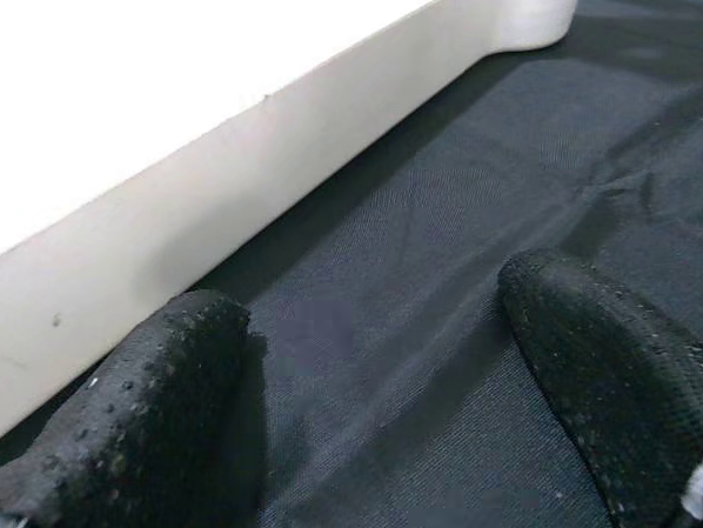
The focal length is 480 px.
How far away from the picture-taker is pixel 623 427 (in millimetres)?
68

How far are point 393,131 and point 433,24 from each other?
3.5 centimetres

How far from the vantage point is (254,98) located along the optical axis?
10.0 cm

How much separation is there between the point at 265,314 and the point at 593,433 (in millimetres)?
73

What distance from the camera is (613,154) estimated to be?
141mm

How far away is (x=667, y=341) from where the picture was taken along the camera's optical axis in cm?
6.1

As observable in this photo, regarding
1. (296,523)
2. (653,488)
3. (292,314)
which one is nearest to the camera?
(653,488)

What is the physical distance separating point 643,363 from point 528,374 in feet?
0.113

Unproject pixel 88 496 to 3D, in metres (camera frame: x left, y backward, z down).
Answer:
(0.030, -0.053, 0.026)

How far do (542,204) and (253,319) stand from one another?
8.4 centimetres

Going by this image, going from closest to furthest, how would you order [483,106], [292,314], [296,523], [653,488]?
[653,488] < [296,523] < [292,314] < [483,106]

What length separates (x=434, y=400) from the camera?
94 mm

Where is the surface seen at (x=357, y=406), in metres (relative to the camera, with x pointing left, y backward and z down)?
(-0.001, -0.095, 0.029)

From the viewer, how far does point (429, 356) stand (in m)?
0.100

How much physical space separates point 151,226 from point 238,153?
0.94 inches

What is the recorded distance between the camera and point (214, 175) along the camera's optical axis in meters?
0.100

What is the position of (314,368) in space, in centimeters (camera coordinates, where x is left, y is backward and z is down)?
(0.8, -10.3, 2.3)

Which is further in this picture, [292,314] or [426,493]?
[292,314]

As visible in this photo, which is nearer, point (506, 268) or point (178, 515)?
point (178, 515)

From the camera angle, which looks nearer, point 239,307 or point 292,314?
point 239,307

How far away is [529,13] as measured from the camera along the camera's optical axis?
17.0cm

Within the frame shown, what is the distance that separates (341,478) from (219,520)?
0.022 m

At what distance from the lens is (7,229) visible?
7.7cm
